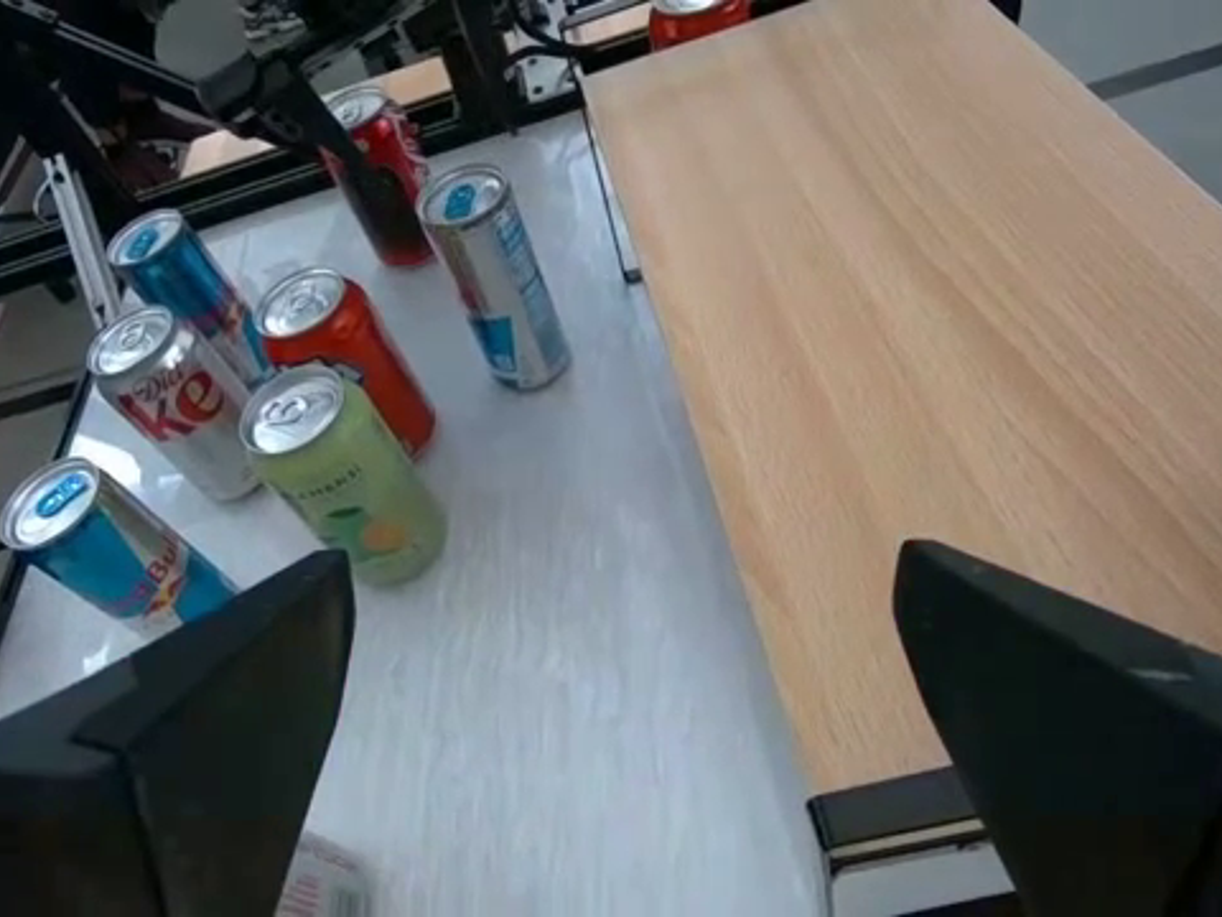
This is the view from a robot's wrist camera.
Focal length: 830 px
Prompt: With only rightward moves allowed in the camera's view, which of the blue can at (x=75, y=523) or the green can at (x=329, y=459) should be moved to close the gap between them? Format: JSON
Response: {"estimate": "the blue can"}

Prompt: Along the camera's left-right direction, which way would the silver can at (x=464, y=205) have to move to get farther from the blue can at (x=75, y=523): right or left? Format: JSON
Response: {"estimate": "right"}

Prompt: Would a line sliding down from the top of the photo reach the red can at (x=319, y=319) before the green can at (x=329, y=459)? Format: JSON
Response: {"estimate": "yes"}

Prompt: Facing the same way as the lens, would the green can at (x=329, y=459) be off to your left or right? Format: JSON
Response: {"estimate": "left"}

